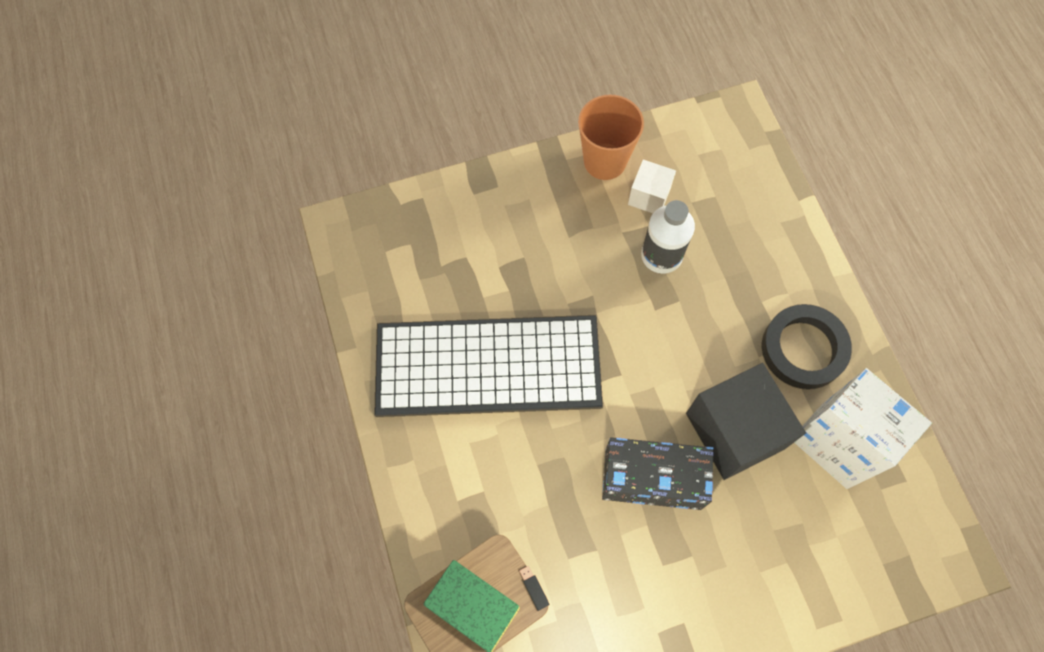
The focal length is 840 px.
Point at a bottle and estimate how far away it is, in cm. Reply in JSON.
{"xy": [667, 237], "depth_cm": 109.9}
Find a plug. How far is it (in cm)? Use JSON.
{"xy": [534, 589], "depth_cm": 95.1}
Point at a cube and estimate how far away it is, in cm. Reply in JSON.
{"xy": [651, 187], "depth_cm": 118.2}
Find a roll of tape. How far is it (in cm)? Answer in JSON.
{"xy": [822, 323], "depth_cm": 114.0}
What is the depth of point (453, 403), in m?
1.11
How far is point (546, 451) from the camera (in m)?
1.10
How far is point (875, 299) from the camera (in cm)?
207.0
